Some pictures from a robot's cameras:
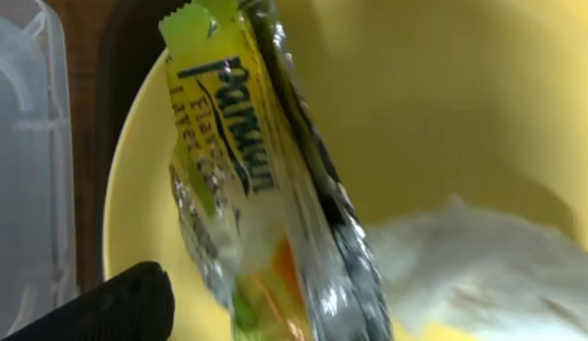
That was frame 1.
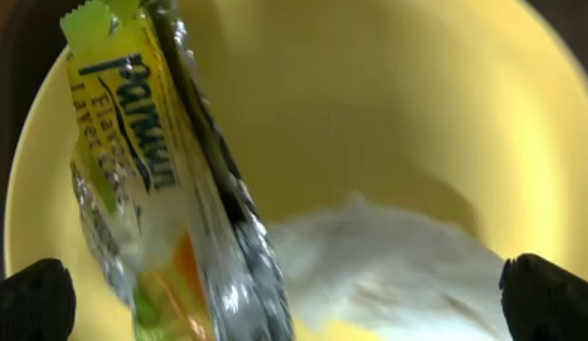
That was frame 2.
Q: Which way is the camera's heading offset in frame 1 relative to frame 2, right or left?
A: Left
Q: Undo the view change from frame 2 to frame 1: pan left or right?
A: Right
